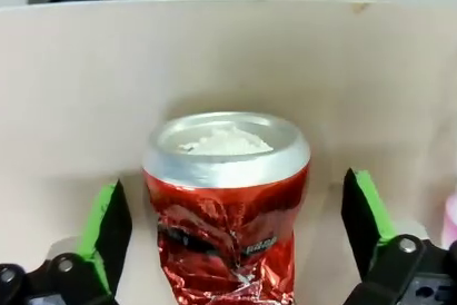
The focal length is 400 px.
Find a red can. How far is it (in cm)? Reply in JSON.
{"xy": [225, 173], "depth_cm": 11.1}
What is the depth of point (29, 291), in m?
0.09
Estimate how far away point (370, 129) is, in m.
0.14
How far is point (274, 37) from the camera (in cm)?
13.4
